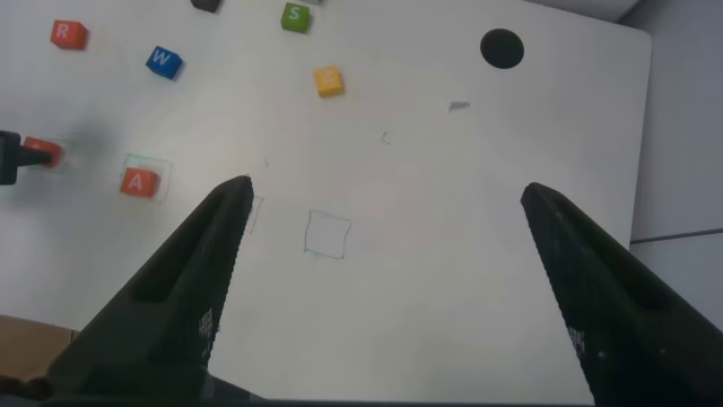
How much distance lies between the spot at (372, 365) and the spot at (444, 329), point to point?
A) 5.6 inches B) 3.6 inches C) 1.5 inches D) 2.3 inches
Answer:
B
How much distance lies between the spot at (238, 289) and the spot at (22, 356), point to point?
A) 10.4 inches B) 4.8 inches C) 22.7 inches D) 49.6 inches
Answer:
A
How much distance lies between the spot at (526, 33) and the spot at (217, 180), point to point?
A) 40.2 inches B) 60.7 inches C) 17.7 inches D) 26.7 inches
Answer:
C
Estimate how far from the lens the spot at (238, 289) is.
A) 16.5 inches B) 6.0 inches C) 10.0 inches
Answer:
A
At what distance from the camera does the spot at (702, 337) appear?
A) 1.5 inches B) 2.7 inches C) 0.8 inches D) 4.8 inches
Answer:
B
